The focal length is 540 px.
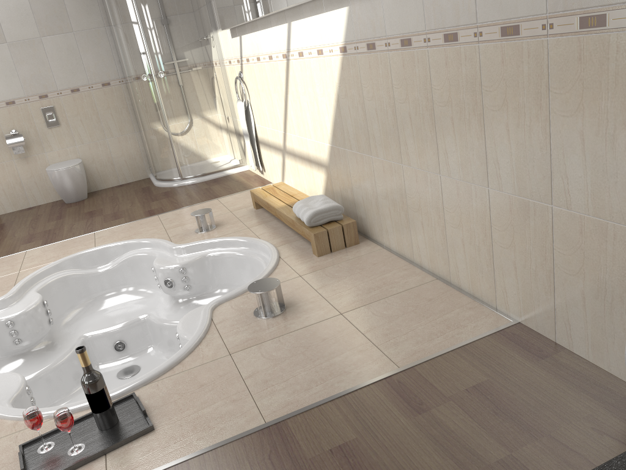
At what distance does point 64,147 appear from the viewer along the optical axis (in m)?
5.57

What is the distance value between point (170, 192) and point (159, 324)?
1908mm

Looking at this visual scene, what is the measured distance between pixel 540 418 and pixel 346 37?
1.92 m

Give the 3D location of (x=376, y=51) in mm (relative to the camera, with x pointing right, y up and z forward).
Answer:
(287, 825, 2434)

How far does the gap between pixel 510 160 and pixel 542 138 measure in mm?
173

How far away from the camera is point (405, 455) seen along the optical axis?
4.97 ft

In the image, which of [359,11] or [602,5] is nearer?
[602,5]

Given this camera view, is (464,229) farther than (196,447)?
Yes

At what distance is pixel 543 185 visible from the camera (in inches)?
67.5

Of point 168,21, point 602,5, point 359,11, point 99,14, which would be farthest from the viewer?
point 99,14

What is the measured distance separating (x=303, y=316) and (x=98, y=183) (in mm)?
4182

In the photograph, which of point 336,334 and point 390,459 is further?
point 336,334

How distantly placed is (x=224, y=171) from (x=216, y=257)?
205 centimetres

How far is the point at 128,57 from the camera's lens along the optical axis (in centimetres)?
502

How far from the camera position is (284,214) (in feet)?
11.0

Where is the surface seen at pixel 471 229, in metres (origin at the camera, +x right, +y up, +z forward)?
(0.63, 0.02, 2.15)

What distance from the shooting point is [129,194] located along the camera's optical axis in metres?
5.31

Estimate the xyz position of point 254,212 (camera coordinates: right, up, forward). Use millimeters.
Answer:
(-435, 164, 3993)

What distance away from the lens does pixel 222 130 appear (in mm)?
5257

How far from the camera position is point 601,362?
170 cm

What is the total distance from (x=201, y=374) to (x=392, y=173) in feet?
4.22

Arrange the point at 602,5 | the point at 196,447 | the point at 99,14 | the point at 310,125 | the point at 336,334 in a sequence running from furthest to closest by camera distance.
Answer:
the point at 99,14, the point at 310,125, the point at 336,334, the point at 196,447, the point at 602,5

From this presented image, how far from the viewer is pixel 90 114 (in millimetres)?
5580
